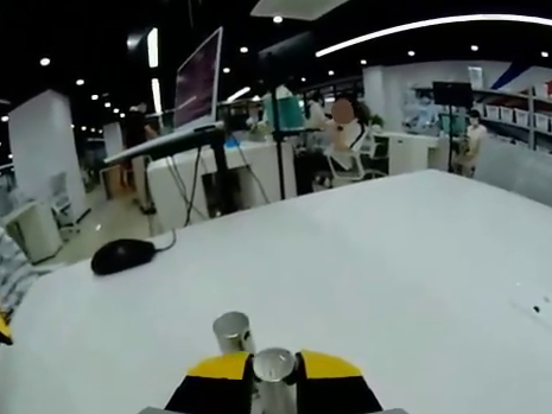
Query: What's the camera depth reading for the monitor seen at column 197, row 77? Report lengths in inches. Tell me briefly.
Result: 22.4 inches from the camera.
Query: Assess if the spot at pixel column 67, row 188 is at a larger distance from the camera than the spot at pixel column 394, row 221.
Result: Yes
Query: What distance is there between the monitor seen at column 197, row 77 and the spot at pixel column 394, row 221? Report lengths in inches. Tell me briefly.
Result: Close to 22.2 inches.
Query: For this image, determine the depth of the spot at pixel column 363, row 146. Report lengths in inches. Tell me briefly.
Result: It's 131.9 inches away.
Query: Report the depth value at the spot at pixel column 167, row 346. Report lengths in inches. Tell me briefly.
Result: 6.9 inches.
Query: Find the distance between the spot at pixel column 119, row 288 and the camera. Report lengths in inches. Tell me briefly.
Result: 10.3 inches from the camera.
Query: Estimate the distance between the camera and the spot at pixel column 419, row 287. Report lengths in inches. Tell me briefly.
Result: Roughly 8.6 inches.
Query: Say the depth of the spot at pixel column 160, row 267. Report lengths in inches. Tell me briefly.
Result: 12.1 inches from the camera.
